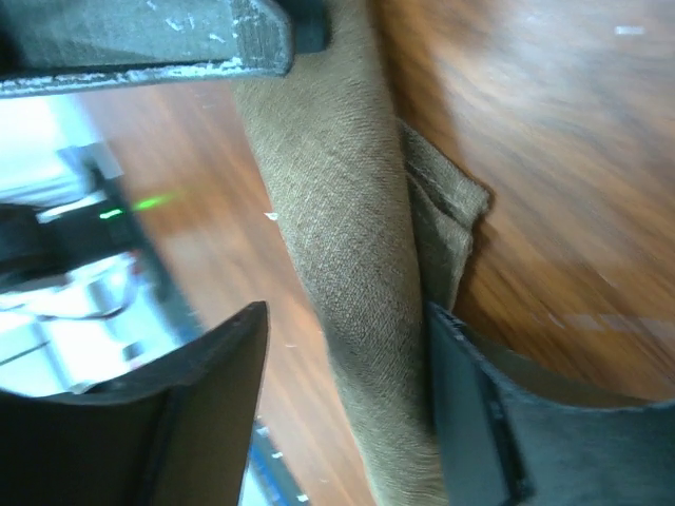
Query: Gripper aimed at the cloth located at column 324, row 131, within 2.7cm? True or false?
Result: False.
